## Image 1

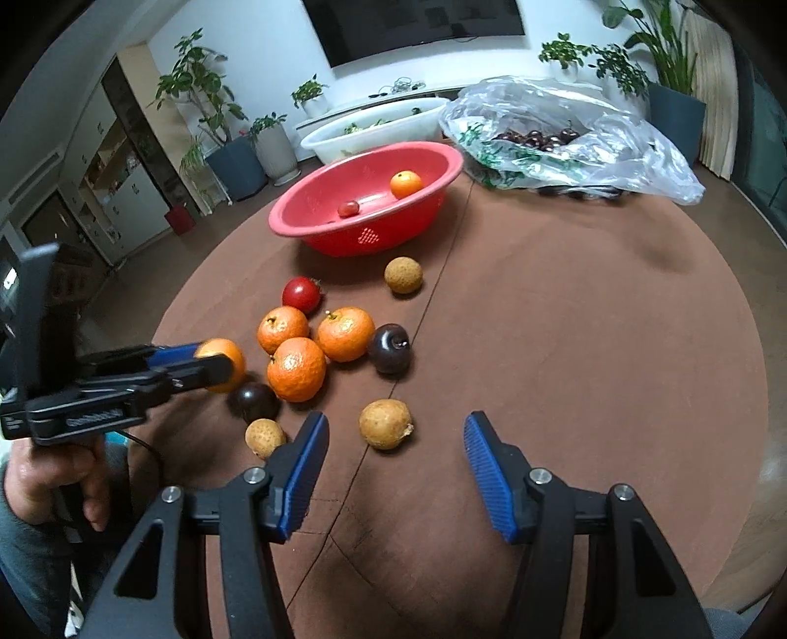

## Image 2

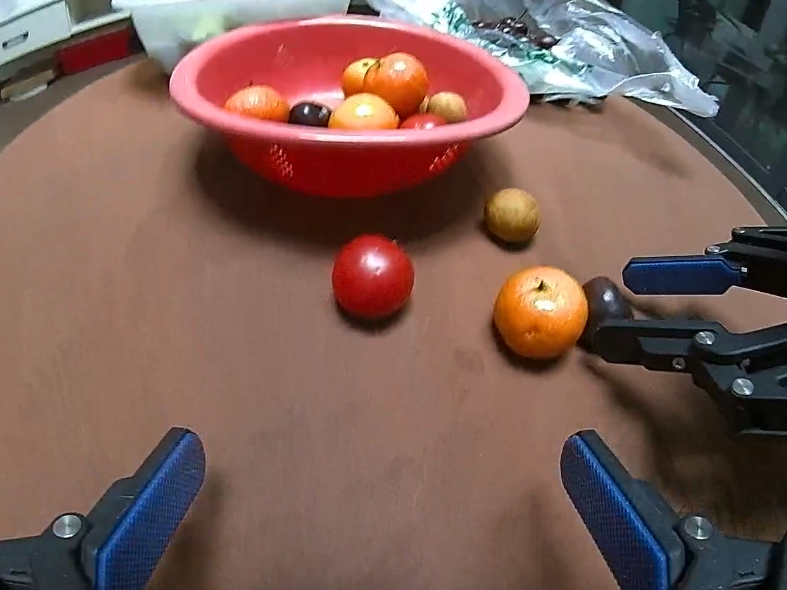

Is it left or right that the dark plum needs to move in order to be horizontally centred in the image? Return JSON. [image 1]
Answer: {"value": "right"}
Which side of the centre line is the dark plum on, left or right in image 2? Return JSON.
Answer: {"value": "right"}
